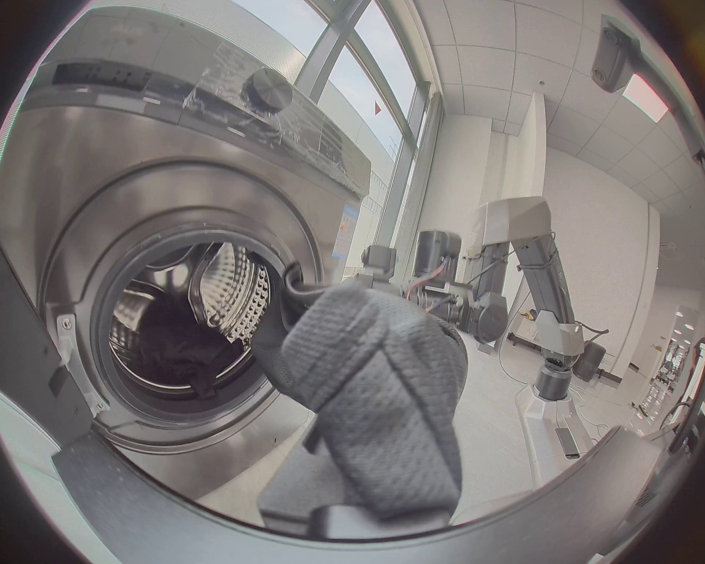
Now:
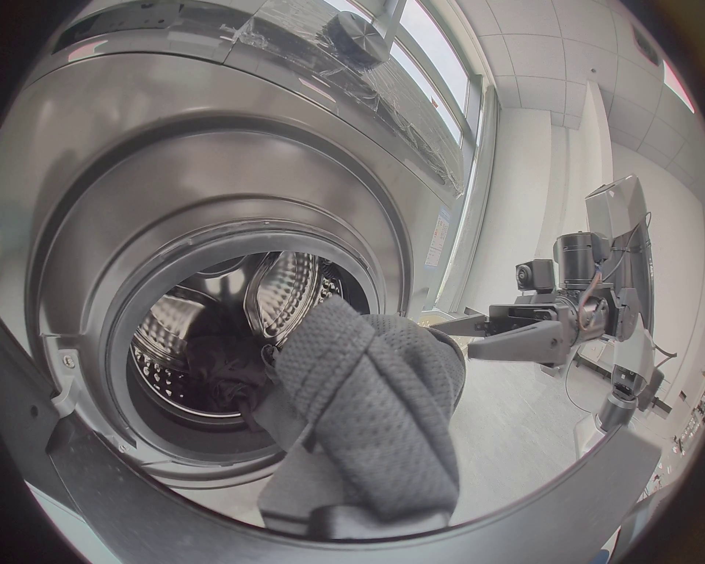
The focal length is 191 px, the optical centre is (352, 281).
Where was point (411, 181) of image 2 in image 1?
[312, 190]
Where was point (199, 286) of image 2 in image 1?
[149, 279]
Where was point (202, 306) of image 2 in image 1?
[152, 298]
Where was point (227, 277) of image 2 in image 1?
[172, 270]
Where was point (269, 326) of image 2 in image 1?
[212, 317]
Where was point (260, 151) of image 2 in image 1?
[201, 180]
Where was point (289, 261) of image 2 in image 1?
[229, 257]
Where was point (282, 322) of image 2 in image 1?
[224, 313]
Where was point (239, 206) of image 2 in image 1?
[188, 214]
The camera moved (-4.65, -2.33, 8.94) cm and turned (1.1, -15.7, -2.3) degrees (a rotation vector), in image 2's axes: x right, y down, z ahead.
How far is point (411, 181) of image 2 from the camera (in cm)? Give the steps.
In image 1: (312, 190)
Lens distortion: too large to triangulate
Depth ≈ 20.1 cm
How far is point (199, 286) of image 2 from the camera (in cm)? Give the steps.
In image 1: (149, 279)
Lens distortion: too large to triangulate
Depth ≈ 32.3 cm
